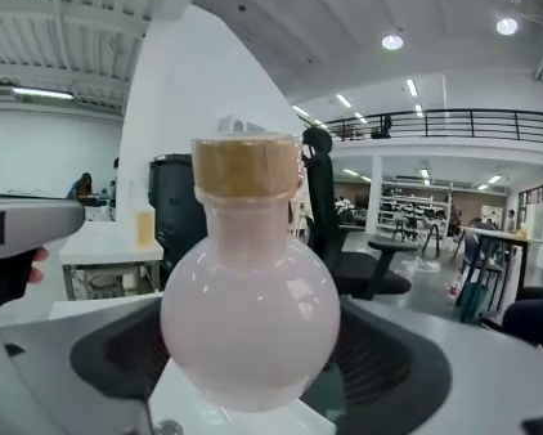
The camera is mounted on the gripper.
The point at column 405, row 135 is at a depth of 4.9 m.
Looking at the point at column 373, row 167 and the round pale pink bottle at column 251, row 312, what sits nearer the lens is the round pale pink bottle at column 251, row 312.
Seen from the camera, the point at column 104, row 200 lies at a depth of 1.9 m.
